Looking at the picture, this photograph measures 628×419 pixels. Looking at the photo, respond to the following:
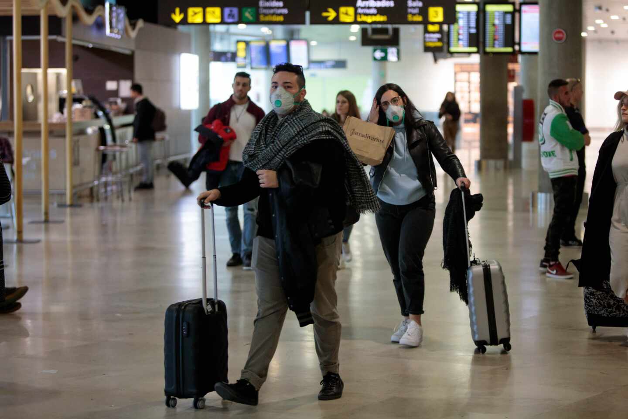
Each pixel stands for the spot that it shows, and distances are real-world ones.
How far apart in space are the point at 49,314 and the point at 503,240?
16.4 feet

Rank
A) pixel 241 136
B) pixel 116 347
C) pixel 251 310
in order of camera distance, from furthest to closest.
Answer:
1. pixel 241 136
2. pixel 251 310
3. pixel 116 347

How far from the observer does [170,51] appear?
22.4m

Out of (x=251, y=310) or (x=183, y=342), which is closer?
(x=183, y=342)

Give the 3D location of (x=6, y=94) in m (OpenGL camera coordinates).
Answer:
(-6.21, 2.32, -18.55)

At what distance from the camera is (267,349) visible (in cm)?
424

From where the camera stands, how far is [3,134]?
542 inches

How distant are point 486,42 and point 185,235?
9080 millimetres

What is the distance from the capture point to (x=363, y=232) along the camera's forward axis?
10.5m

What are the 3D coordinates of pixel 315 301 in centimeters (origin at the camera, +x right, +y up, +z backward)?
(1, -43, -429)

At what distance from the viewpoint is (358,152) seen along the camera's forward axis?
17.0 ft

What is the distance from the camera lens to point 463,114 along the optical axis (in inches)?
1679

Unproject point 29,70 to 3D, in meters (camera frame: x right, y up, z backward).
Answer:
(-5.84, 2.85, -18.86)

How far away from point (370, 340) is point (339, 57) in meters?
38.7

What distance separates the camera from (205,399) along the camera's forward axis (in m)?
4.43

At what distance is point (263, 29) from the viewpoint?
36125mm

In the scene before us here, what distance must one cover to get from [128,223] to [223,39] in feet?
94.4

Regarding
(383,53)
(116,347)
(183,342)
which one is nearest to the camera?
(183,342)

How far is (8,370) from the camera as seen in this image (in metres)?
4.91

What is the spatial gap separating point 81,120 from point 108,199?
1512 millimetres

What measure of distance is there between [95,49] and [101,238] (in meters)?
11.4

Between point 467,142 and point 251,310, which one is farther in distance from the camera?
point 467,142

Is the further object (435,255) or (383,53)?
(383,53)
